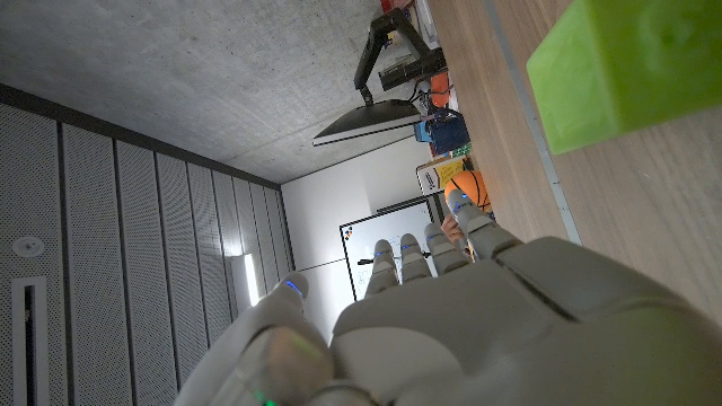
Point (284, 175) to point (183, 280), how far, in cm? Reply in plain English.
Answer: Point (183, 280) lies at a distance from point (284, 175) of about 130.6 cm.
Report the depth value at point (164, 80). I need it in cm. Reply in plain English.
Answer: In this image, the depth of point (164, 80) is roughly 113.9 cm.
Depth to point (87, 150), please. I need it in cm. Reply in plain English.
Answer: The estimated depth of point (87, 150) from the camera is 118.1 cm.
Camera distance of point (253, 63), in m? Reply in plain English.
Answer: Point (253, 63) has a depth from the camera of 1.172 m.
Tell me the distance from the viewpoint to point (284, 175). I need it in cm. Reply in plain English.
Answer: Point (284, 175) appears at a camera distance of 251.9 cm.
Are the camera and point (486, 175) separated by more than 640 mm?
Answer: no
